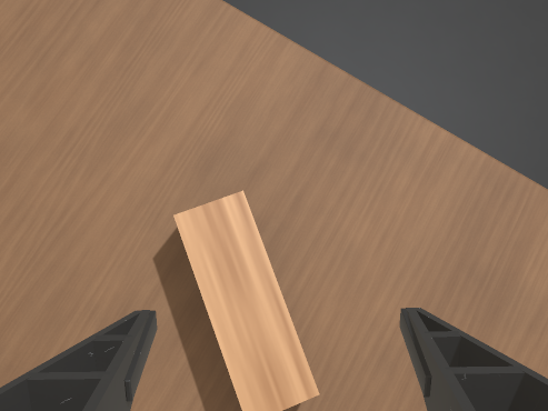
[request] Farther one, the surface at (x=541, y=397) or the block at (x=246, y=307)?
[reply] The block at (x=246, y=307) is the farther one.
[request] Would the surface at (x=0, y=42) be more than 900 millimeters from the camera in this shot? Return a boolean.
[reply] False
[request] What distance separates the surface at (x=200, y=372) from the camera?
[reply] 338 millimeters.
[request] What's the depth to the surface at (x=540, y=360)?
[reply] The camera is 354 millimeters from the surface at (x=540, y=360).
